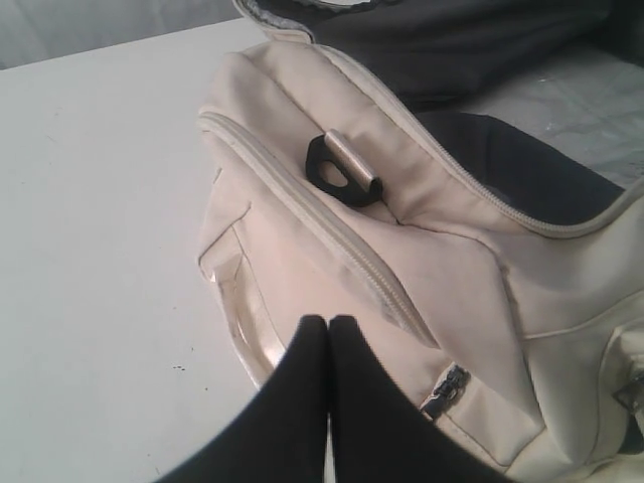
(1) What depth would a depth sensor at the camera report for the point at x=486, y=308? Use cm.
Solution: 19.4 centimeters
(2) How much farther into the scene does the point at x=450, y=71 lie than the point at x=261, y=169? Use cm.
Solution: 14.9 centimeters
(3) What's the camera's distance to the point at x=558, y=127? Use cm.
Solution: 38.7 centimeters
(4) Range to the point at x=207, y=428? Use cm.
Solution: 34.5 centimeters
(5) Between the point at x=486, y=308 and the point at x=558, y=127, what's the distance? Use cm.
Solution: 25.1 centimeters
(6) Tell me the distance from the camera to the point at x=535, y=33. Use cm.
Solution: 40.8 centimeters
